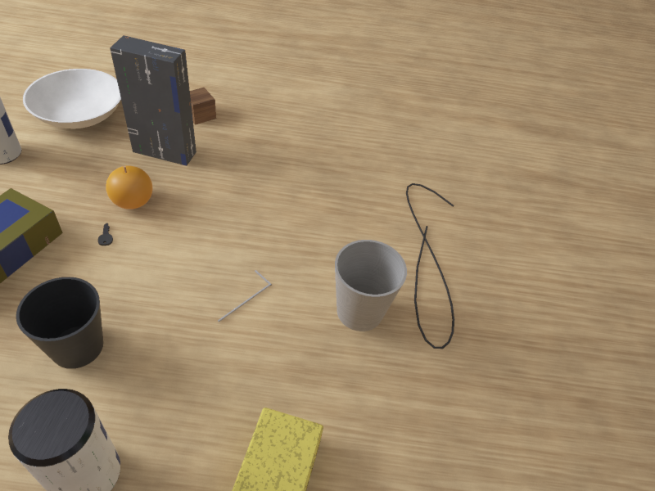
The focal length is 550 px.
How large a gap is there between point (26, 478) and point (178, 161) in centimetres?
47.7

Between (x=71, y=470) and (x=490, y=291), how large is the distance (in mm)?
535

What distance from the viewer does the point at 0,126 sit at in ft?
2.515

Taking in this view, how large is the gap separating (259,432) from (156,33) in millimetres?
863

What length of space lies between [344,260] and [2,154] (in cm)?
53.3

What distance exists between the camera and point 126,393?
59.7 centimetres

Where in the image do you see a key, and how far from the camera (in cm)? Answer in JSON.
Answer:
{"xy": [106, 236], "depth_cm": 73.3}

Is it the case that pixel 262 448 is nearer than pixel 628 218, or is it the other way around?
pixel 262 448

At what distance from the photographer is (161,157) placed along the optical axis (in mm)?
844

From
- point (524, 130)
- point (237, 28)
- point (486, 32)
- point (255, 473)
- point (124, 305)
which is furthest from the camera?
point (486, 32)

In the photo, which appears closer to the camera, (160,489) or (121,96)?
(160,489)

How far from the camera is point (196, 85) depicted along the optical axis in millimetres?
987

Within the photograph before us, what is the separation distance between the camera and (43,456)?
430 mm

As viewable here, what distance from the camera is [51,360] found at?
0.613 metres

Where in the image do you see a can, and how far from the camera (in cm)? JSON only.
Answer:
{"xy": [64, 443], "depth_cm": 43.8}

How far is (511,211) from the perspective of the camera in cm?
84.8

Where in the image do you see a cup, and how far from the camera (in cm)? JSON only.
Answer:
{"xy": [368, 277], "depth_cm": 69.1}

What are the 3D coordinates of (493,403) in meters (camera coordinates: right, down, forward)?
(0.192, 0.183, 0.631)

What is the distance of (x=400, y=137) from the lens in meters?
0.944

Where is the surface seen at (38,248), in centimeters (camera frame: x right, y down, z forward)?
(-37.4, 0.4, 70.4)
